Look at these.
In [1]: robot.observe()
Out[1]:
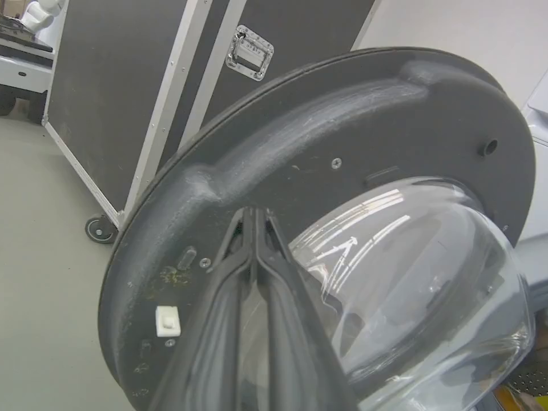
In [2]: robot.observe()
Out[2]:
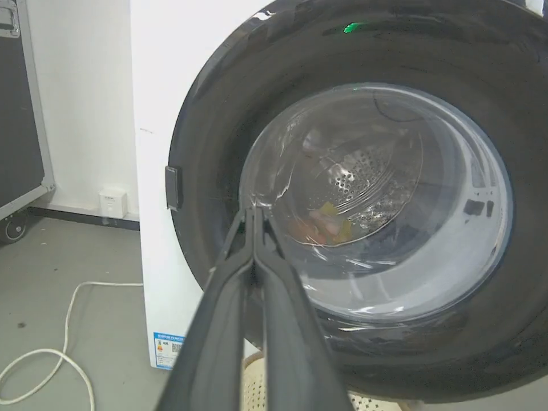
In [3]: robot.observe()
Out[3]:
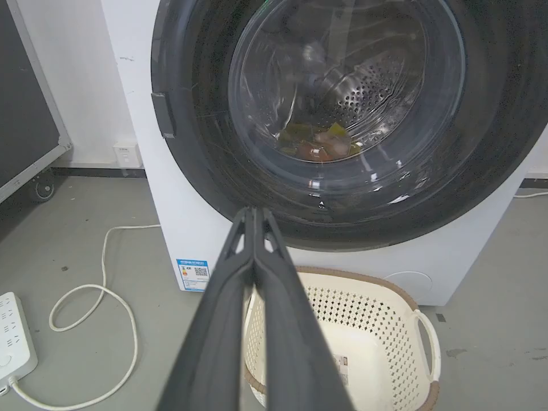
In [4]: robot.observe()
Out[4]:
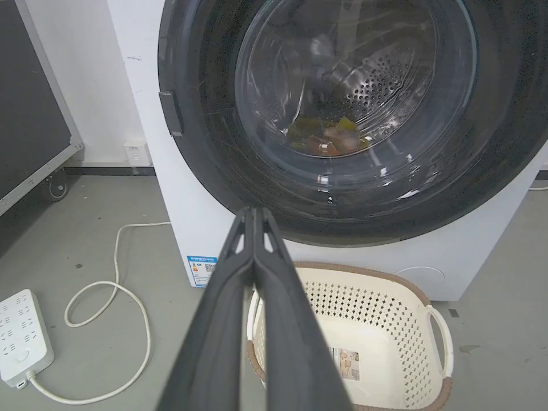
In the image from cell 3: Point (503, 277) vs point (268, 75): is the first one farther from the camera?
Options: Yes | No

Yes

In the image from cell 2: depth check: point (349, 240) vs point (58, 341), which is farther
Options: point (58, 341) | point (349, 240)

point (58, 341)

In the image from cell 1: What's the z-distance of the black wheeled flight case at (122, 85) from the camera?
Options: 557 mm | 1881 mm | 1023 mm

557 mm

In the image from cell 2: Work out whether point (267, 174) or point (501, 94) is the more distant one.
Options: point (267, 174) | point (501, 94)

point (267, 174)

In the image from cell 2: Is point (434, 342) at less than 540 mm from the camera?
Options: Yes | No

Yes

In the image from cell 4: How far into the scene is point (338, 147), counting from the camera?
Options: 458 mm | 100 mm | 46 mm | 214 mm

458 mm

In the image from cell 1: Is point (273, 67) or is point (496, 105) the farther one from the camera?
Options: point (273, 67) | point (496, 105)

point (273, 67)

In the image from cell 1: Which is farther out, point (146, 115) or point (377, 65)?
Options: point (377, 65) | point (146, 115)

point (146, 115)

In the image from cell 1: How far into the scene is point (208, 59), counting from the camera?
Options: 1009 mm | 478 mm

478 mm

